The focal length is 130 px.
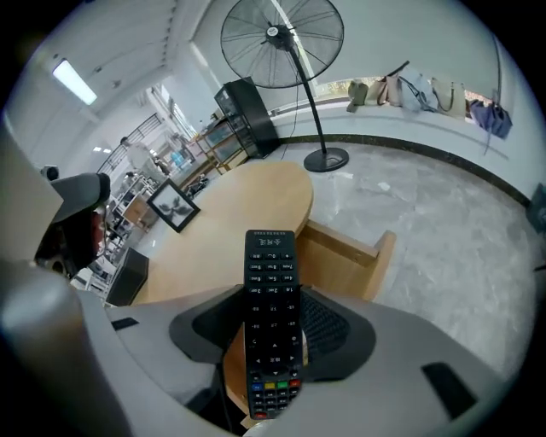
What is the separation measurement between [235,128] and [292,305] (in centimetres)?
210.0

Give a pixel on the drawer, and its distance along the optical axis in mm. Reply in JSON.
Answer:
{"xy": [350, 256], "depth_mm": 225}

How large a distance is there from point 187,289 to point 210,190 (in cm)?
38.6

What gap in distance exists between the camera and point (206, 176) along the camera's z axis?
2.56 m

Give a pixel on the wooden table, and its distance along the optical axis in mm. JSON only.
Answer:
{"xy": [230, 221], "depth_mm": 283}

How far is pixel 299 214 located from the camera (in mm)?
213

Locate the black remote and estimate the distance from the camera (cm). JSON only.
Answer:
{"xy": [271, 317], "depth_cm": 8.4}

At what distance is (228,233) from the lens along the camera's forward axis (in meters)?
0.26

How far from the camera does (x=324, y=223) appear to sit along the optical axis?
0.72 metres

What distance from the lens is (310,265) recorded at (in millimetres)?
262

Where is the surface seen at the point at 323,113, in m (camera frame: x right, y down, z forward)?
(0.525, -1.133, 1.076)

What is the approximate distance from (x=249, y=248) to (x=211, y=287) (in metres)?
0.15

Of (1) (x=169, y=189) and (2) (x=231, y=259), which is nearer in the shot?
(2) (x=231, y=259)

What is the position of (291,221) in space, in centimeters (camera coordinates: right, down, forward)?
(2.8, 0.2, 21.2)

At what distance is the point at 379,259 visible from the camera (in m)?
0.16

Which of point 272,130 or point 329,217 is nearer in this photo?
point 329,217

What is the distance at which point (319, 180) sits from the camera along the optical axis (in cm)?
97.1

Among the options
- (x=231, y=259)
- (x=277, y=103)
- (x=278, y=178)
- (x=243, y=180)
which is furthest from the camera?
(x=277, y=103)

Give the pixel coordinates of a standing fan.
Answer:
(281, 34)

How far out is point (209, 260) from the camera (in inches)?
9.17

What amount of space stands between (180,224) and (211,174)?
251.7 centimetres
